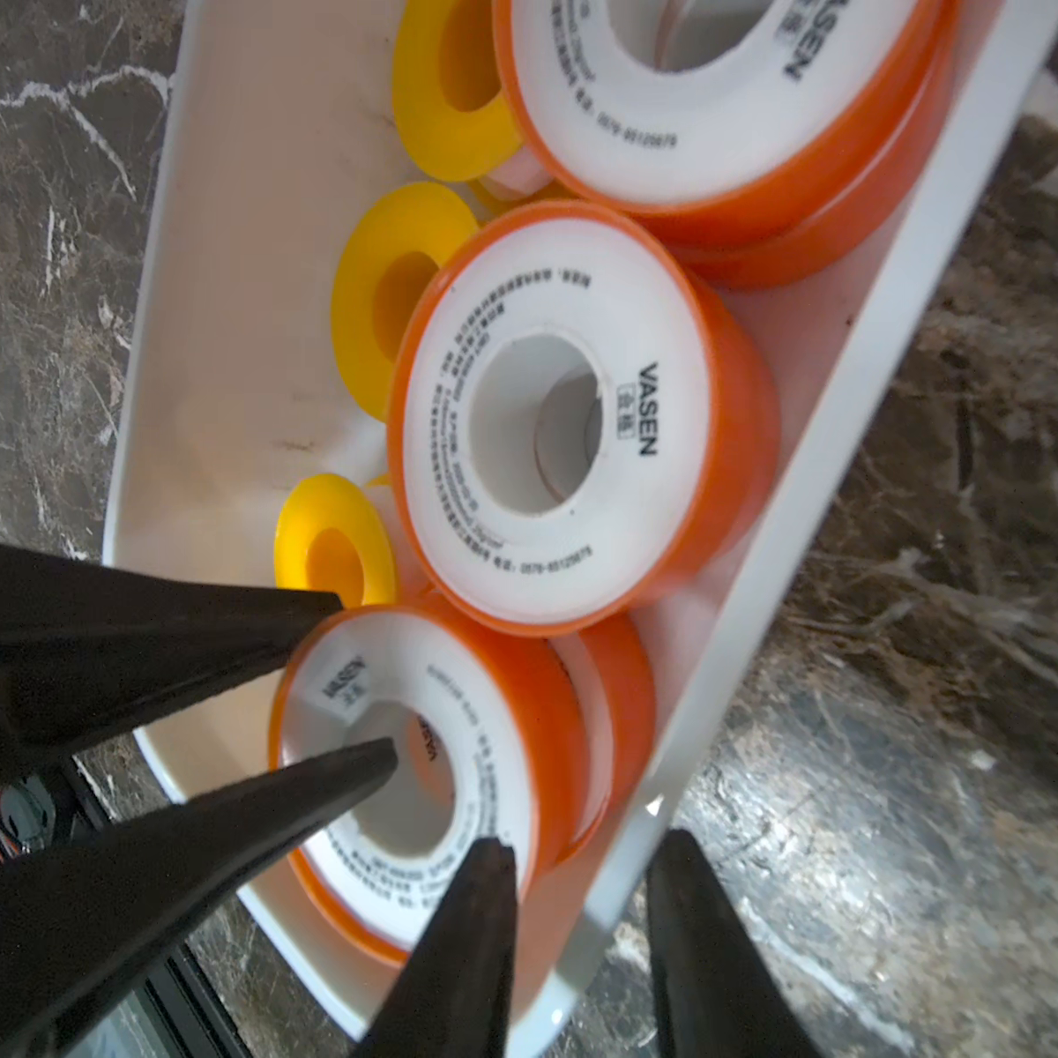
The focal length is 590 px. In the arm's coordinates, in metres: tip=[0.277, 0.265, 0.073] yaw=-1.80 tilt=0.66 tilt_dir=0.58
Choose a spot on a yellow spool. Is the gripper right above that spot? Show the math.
Yellow spool: at (409, 233)
Where the gripper would land: (583, 863)
Gap right in the image ~ -0.070 m
Gap up in the image ~ 0.120 m
Image right, in the arm's axes = (cos(yaw), sin(yaw)) = (cos(-1.80), sin(-1.80)) = (-0.227, -0.974)
Image up, in the arm's axes = (-sin(yaw), cos(yaw)) = (0.974, -0.227)
Move = gap right * image right + gap up * image up = -0.070 * (-0.227, -0.974) + 0.120 * (0.974, -0.227) = (0.133, 0.041) m
Goal = tip + move = (0.277, 0.265) + (0.133, 0.041) = (0.410, 0.306) m
Distance to move = sqrt(0.133**2 + 0.041**2) = 0.139 m
Lined up (within 0.02 m)? 0.139 >= 0.02, so no
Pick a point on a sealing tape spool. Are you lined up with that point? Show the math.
Sealing tape spool: at (515, 504)
Where the gripper would land: (583, 863)
Gap right in the image ~ -0.021 m
Gap up in the image ~ 0.054 m
Image right, in the arm's axes = (cos(yaw), sin(yaw)) = (cos(-1.80), sin(-1.80)) = (-0.227, -0.974)
Image up, in the arm's axes = (-sin(yaw), cos(yaw)) = (0.974, -0.227)
Move = gap right * image right + gap up * image up = -0.021 * (-0.227, -0.974) + 0.054 * (0.974, -0.227) = (0.057, 0.008) m
Goal = tip + move = (0.277, 0.265) + (0.057, 0.008) = (0.334, 0.273) m
Distance to move = sqrt(0.057**2 + 0.008**2) = 0.058 m
Lined up (within 0.02 m)? 0.058 >= 0.02, so no
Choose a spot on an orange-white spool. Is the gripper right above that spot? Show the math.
Orange-white spool: at (726, 148)
Where the gripper would land: (583, 863)
Gap right in the image ~ 0.020 m
Gap up in the image ~ 0.105 m
Image right, in the arm's axes = (cos(yaw), sin(yaw)) = (cos(-1.80), sin(-1.80)) = (-0.227, -0.974)
Image up, in the arm's axes = (-sin(yaw), cos(yaw)) = (0.974, -0.227)
Move = gap right * image right + gap up * image up = 0.020 * (-0.227, -0.974) + 0.105 * (0.974, -0.227) = (0.098, -0.043) m
Goal = tip + move = (0.277, 0.265) + (0.098, -0.043) = (0.375, 0.222) m
Distance to move = sqrt(0.098**2 + (-0.043)**2) = 0.107 m
Lined up (within 0.02 m)? 0.107 >= 0.02, so no
